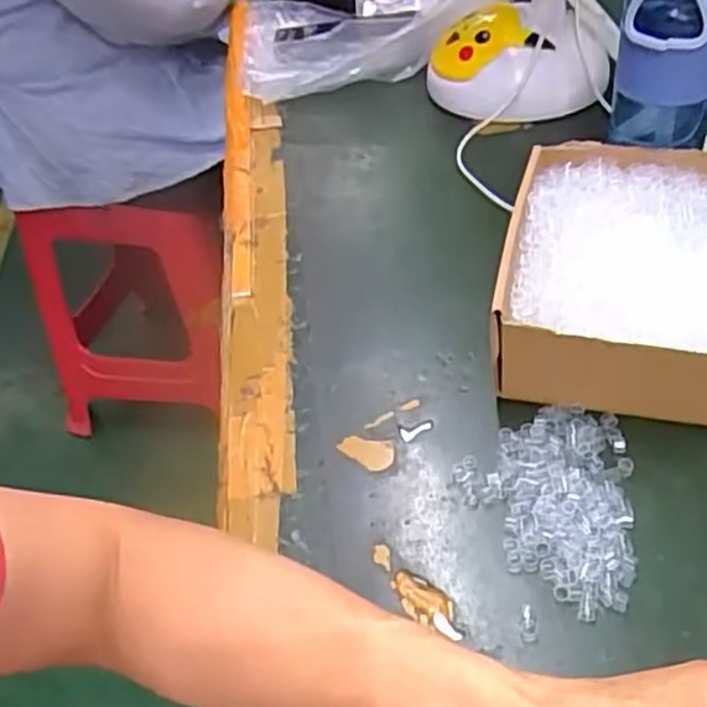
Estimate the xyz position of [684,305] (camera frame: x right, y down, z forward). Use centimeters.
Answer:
(19.4, -2.8, 43.8)

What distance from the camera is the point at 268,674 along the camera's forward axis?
1.089 feet

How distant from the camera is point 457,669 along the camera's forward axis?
0.305m

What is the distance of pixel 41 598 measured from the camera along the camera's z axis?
33.8 centimetres

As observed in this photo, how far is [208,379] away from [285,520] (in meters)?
0.883

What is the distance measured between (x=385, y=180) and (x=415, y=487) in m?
0.328

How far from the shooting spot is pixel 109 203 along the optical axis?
1.104 meters

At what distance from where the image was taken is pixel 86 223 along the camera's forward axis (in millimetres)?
1175

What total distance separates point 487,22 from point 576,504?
19.12 inches

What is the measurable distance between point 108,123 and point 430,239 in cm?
60.0

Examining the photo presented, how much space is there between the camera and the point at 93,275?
1515 millimetres

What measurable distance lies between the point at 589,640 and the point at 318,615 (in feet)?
0.452

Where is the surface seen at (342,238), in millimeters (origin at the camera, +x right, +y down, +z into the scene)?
(-5, -90, 628)

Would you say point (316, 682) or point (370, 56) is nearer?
point (316, 682)

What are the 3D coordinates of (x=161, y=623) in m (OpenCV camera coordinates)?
(-0.079, 0.114, 0.343)

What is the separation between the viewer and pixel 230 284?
23.51 inches

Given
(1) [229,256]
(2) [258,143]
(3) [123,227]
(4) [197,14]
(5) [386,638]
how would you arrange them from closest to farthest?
1. (5) [386,638]
2. (1) [229,256]
3. (2) [258,143]
4. (4) [197,14]
5. (3) [123,227]

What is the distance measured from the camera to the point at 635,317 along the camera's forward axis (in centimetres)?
42.9

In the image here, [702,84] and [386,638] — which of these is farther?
[702,84]

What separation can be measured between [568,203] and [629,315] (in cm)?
11.6

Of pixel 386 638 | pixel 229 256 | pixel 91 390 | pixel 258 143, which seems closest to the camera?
pixel 386 638

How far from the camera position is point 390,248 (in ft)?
2.007

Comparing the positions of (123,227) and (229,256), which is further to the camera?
(123,227)
